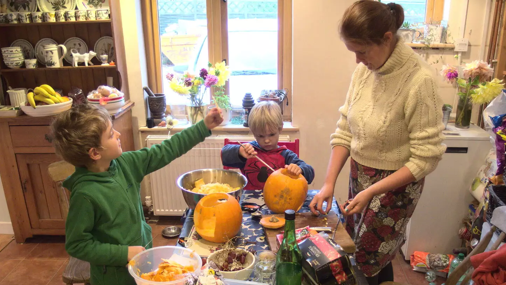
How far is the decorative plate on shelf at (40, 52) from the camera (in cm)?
313.1
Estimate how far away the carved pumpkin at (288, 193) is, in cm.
160.5
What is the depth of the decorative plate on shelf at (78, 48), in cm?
315.0
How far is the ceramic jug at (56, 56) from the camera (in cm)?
300.0
